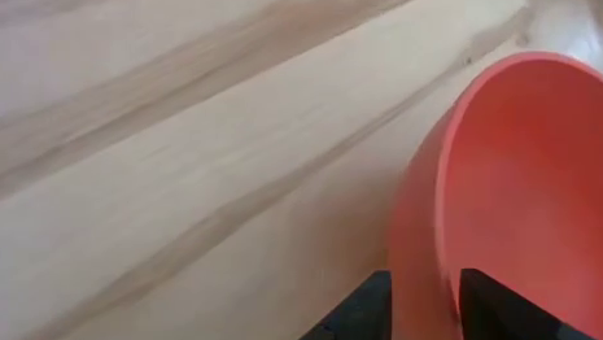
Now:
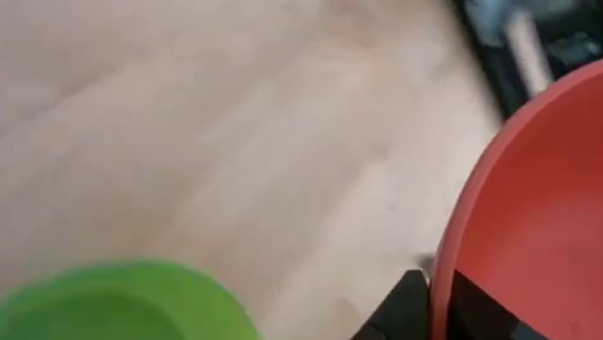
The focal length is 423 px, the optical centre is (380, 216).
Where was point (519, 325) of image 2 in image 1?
on the gripper
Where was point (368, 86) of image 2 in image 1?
out of view
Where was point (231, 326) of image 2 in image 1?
out of view
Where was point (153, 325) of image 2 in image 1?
out of view
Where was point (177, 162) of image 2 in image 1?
hidden
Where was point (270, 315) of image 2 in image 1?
out of view
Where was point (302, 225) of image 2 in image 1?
out of view
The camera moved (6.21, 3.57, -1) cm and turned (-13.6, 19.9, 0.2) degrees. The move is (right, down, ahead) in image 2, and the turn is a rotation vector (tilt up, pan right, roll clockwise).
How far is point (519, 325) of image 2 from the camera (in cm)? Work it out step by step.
Same point in image 1: it moves with the camera, so can't triangulate
Estimated depth ~ 7.4 cm
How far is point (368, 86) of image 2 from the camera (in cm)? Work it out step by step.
Same point in image 1: out of view, so can't triangulate
Estimated depth ~ 32.0 cm
